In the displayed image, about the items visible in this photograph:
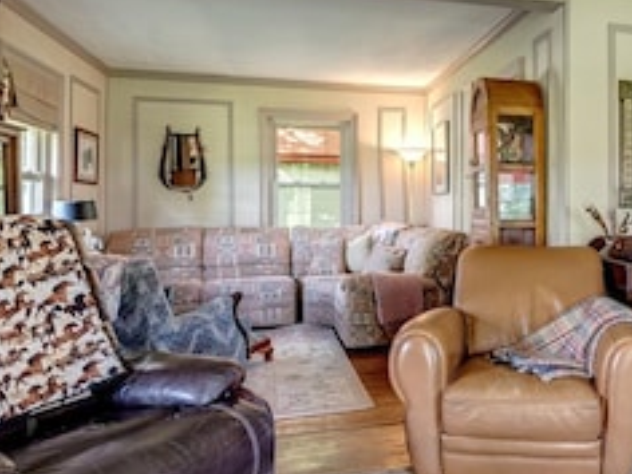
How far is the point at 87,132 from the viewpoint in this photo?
6.54 m

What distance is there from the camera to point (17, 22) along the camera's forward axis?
5059 millimetres

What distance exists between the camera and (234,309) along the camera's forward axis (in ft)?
15.0

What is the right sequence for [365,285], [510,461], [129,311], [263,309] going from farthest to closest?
[263,309] > [365,285] > [129,311] > [510,461]

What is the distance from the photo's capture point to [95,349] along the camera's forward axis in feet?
8.26

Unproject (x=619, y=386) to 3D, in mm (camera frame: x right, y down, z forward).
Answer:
(1123, 564, 2144)

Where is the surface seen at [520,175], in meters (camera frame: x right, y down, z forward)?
(1.33, -0.40, 3.84)

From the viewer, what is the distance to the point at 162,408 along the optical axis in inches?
93.7

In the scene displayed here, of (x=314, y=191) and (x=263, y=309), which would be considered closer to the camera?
(x=263, y=309)

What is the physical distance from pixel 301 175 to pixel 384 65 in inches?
71.7

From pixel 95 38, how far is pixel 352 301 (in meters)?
3.02

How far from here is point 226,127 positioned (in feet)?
24.0

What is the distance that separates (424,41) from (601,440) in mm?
3760

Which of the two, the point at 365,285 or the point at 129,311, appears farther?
the point at 365,285

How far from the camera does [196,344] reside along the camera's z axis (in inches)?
164

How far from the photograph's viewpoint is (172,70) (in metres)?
7.06

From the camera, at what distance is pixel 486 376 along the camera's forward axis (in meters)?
2.44

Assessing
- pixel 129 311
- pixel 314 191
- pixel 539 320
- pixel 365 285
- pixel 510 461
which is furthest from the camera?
pixel 314 191

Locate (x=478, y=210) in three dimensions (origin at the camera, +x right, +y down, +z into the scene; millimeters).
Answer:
(1210, -198, 4487)

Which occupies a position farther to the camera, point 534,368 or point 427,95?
point 427,95

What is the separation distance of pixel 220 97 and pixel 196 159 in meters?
0.71

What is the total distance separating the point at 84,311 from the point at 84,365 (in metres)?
0.20

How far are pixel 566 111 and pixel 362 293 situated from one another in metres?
2.45
